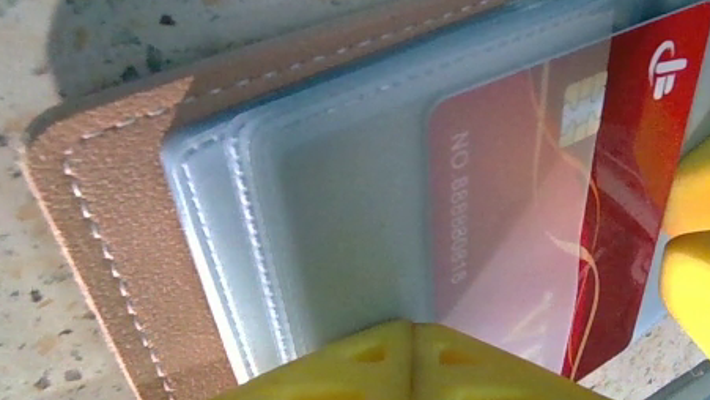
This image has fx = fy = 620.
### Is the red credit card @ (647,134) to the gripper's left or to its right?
right

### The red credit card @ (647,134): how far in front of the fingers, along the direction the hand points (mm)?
24 mm

